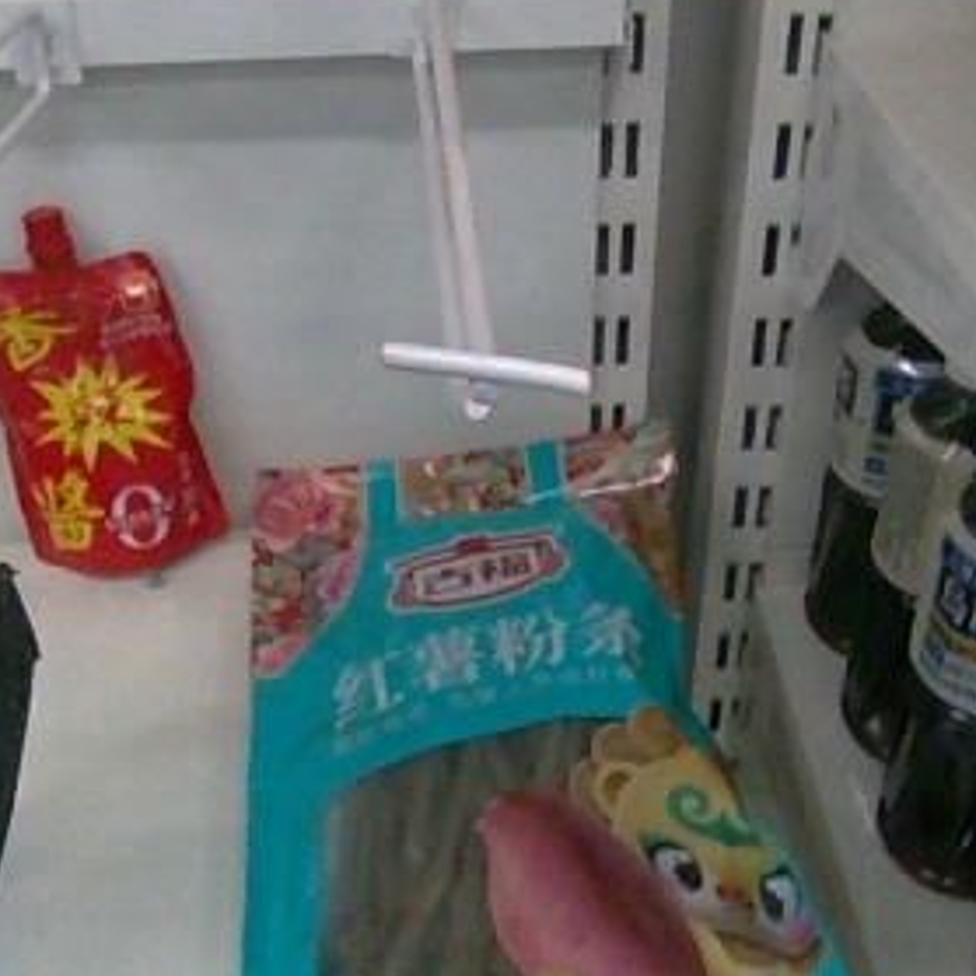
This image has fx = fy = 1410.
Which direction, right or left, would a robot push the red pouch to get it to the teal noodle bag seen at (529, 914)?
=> right
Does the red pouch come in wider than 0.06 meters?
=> yes
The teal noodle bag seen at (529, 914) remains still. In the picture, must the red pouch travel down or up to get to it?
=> down
